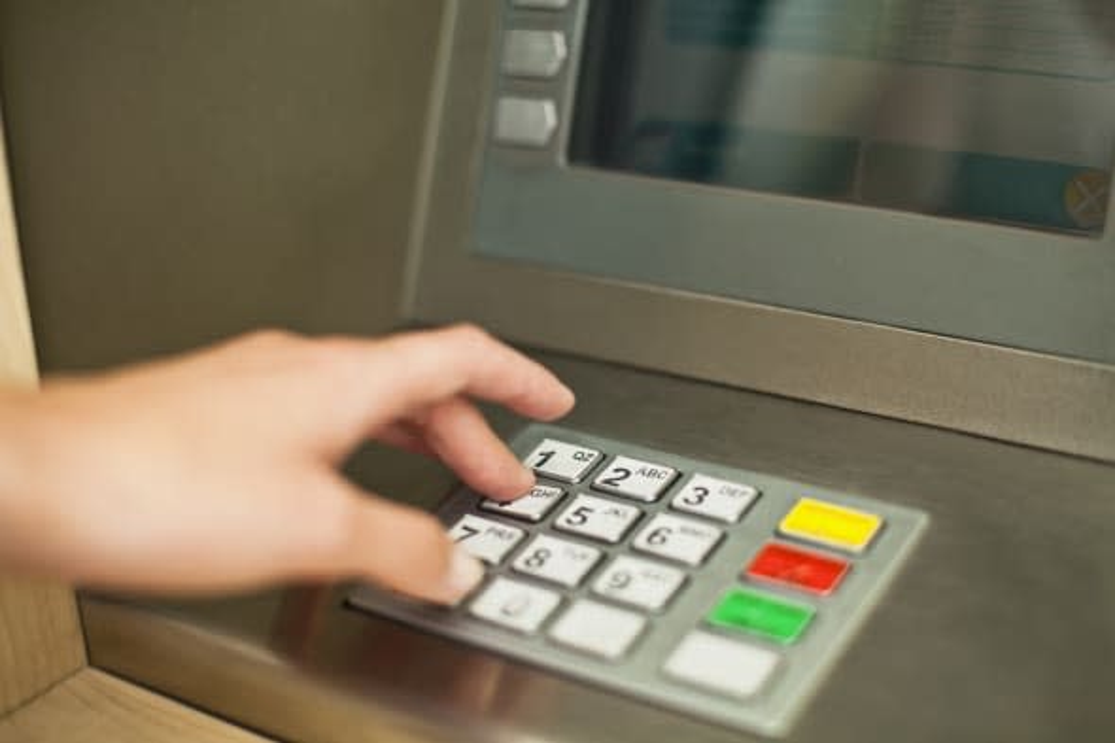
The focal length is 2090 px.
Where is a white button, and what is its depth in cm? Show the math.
Location: (720, 664)
Edge pixels: (669, 656), (771, 672)
Size in the image = √((771 - 669)² + (672 - 656)²) = 103 px
True size ≈ 2.5 cm
Distance from the camera = focal length · true size / size in the image = 2090 · 2.5 / 103 = 50.7 cm
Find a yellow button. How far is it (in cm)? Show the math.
Location: (830, 524)
Edge pixels: (783, 518), (877, 532)
Size in the image = √((877 - 783)² + (532 - 518)²) = 95 px
True size ≈ 2.5 cm
Distance from the camera = focal length · true size / size in the image = 2090 · 2.5 / 95 = 55.0 cm
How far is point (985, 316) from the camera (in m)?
0.577
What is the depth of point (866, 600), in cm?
52.5
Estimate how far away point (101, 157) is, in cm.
69.6
